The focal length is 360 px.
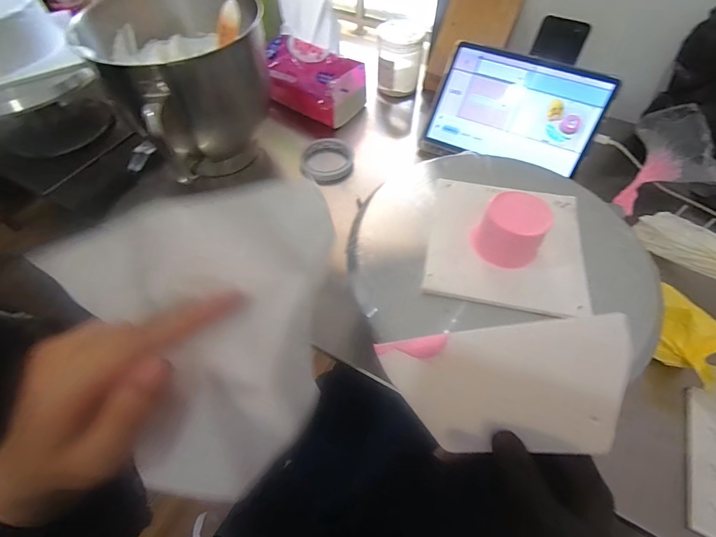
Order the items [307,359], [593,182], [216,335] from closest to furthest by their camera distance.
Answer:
1. [216,335]
2. [307,359]
3. [593,182]

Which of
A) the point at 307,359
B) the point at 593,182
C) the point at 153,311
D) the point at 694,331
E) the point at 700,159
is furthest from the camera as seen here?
the point at 593,182

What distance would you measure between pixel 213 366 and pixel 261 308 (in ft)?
0.143

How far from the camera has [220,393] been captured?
0.218 m

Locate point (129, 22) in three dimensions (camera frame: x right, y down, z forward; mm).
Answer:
(-345, -371, 540)

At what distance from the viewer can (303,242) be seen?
21.4cm

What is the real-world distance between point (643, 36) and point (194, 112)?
73.0cm

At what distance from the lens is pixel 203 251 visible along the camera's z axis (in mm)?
173

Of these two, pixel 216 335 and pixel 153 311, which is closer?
pixel 153 311

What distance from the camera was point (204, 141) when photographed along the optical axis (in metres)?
0.553

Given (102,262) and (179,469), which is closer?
(102,262)

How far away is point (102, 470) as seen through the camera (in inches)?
6.91

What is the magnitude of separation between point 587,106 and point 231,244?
0.590 metres

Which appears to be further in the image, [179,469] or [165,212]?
[179,469]

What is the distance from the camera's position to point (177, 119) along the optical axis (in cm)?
48.8

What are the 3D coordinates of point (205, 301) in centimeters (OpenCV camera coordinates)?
(-7.9, 1.7, 18.6)

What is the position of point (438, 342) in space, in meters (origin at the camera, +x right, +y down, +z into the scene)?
(0.047, 0.043, 0.208)

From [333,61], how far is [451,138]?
250 mm

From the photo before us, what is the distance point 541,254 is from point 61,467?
376 mm

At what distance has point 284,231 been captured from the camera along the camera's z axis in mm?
203

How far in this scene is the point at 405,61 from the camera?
0.732 metres

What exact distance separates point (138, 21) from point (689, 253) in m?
0.858

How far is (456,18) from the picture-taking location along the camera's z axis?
68.4 centimetres
